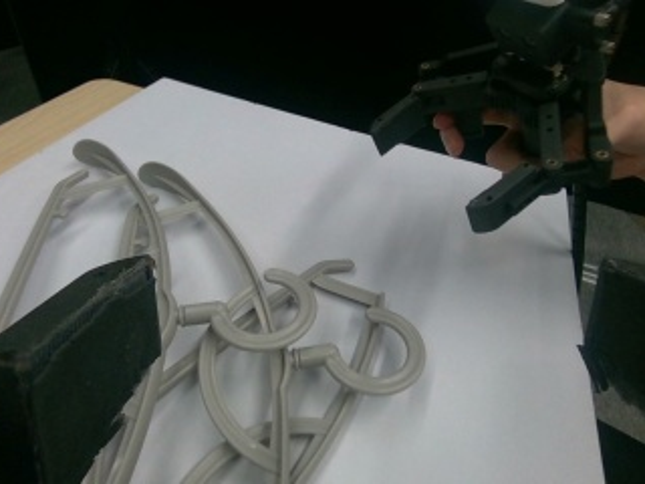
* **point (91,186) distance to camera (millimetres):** 363
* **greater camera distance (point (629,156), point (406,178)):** point (406,178)
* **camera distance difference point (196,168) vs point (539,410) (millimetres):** 152
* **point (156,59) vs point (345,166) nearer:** point (345,166)
